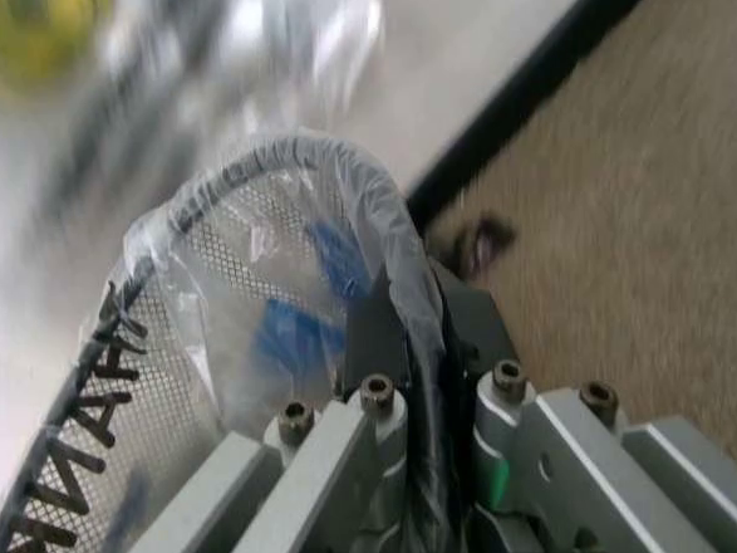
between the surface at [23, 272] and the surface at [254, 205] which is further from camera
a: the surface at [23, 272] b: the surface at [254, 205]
a
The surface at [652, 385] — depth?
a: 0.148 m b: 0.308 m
b
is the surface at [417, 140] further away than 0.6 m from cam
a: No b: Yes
a
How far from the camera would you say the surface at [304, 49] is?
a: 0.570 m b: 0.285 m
b
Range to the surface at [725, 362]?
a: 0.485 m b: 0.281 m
b
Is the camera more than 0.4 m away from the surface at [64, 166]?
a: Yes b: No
b
